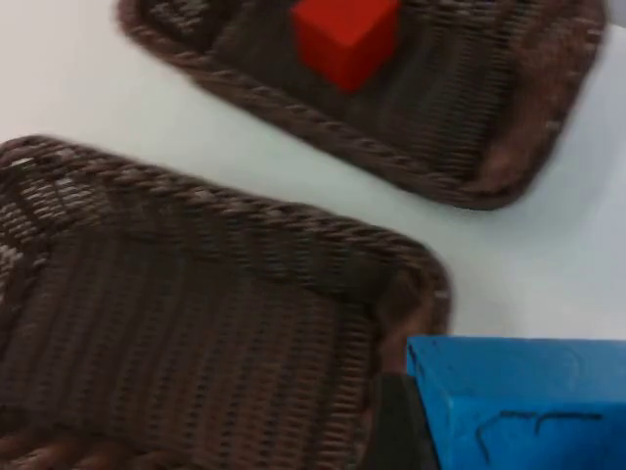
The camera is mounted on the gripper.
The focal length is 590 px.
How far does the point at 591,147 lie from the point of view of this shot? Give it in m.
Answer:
about 0.427 metres
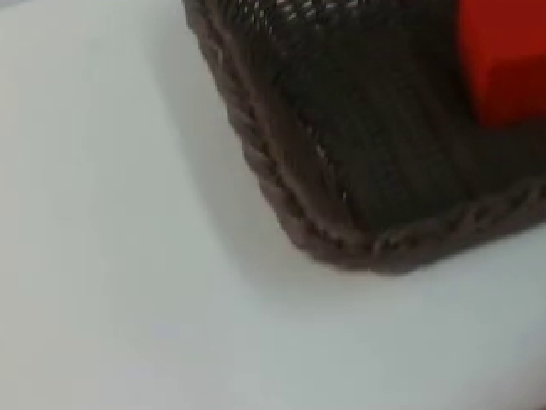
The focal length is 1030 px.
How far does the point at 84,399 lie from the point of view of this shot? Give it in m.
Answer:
about 0.449 metres
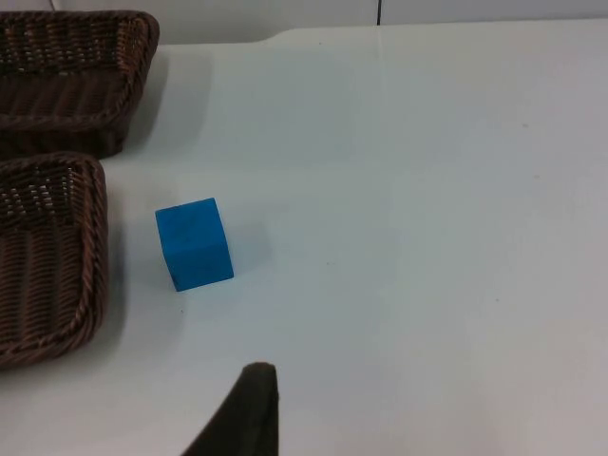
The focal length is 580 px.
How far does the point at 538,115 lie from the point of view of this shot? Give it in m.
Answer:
about 0.602 metres
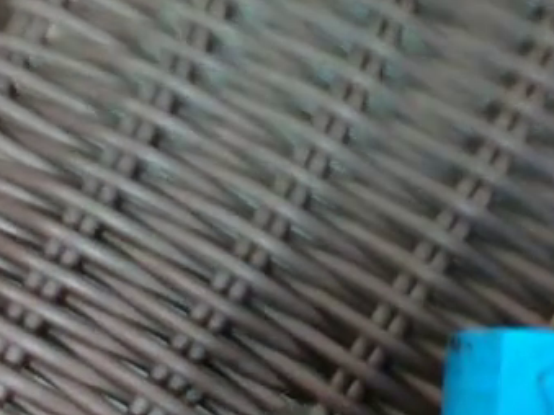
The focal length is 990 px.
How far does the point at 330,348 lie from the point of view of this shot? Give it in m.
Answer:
about 0.146 metres
